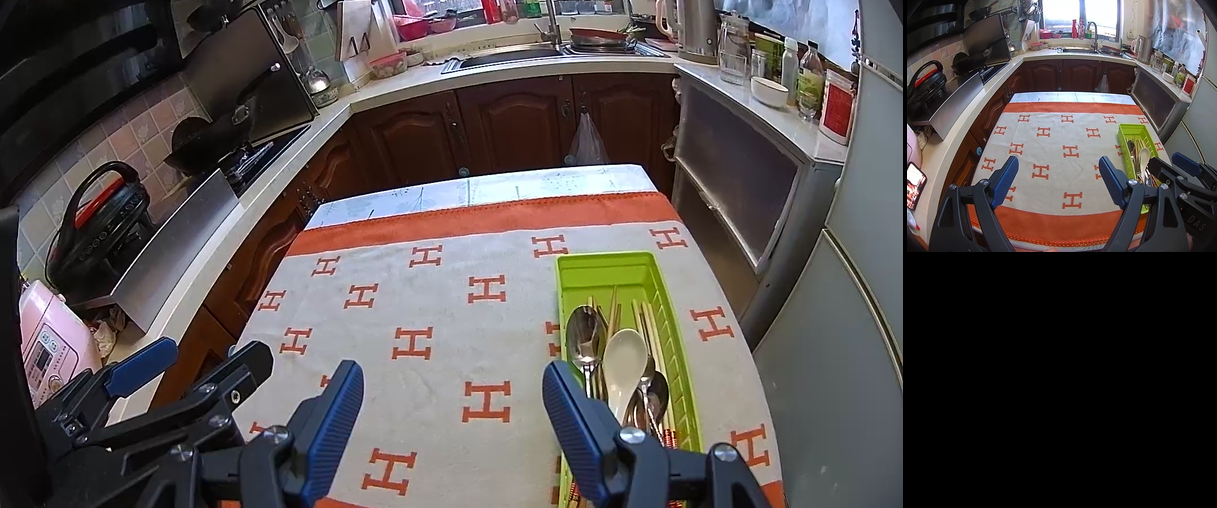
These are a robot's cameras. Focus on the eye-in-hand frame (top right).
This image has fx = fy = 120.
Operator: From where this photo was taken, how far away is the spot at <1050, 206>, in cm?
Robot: 24.9
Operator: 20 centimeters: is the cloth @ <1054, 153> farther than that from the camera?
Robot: Yes.
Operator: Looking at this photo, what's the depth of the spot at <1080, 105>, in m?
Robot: 0.534
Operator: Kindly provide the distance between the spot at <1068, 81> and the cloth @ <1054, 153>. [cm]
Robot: 87.5
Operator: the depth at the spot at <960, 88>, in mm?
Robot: 330
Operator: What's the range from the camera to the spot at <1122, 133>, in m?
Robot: 0.357
